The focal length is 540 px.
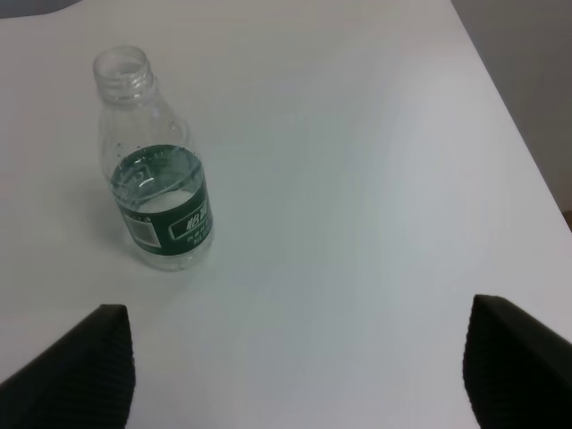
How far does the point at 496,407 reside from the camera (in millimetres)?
109

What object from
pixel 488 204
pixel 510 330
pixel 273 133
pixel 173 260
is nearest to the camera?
pixel 510 330

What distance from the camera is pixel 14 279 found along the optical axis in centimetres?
38.8

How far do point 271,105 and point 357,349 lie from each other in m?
0.245

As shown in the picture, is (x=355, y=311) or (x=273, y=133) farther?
(x=273, y=133)

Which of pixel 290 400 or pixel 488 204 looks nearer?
pixel 290 400

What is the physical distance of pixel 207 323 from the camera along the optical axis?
364 millimetres

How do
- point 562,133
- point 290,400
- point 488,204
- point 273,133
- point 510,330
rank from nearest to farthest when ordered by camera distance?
1. point 510,330
2. point 290,400
3. point 488,204
4. point 273,133
5. point 562,133

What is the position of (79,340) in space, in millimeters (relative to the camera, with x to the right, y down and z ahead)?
(-37, 22, 97)

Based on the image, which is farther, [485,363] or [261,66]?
[261,66]

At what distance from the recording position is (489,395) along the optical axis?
0.111 meters

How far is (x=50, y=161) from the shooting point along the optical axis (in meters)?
0.457

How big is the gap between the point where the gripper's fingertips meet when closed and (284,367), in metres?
0.234

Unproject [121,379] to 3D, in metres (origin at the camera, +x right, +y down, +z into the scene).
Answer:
(-0.033, 0.033, 0.110)

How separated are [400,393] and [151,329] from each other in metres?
0.166

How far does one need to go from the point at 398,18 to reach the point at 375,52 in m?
0.064

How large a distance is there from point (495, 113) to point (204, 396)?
347 millimetres

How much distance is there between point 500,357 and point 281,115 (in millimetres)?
401

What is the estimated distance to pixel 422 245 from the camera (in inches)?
15.71

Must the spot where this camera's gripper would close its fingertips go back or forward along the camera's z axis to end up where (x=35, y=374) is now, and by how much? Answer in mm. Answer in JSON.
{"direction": "back", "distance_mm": 33}

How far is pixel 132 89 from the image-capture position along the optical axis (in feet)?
0.927

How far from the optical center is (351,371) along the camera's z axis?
1.123 feet

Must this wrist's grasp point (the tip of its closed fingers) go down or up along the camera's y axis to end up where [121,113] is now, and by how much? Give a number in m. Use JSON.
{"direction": "up", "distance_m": 0.087}

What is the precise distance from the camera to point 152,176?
0.320 m

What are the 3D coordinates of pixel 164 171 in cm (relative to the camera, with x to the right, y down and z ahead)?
(-7.1, -2.8, 32.1)

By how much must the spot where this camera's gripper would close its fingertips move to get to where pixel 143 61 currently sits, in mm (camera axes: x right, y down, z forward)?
(-79, -113, 166)

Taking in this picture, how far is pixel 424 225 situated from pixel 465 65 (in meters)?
0.202
